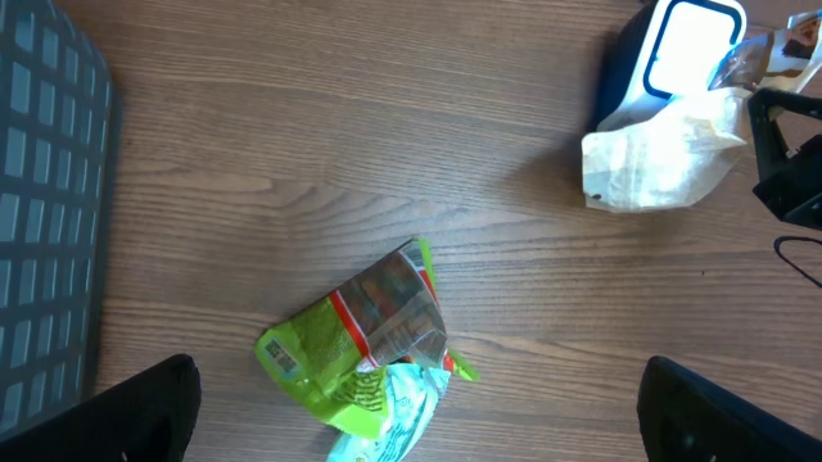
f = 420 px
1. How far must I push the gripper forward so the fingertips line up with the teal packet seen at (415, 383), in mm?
about 182 mm
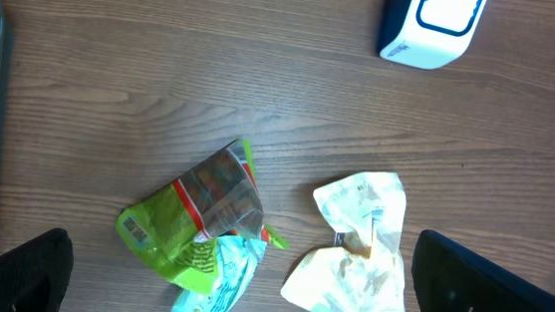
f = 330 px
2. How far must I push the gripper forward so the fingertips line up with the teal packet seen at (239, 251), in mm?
about 181 mm
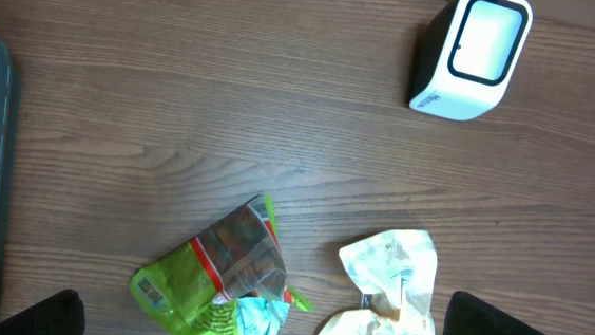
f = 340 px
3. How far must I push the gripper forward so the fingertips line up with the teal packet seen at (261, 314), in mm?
about 182 mm
